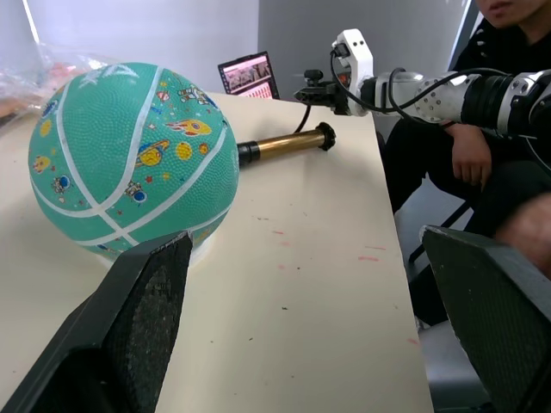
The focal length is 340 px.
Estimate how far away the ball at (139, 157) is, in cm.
22.5
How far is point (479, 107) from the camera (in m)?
0.374
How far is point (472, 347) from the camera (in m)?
0.079
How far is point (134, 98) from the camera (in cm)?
22.0
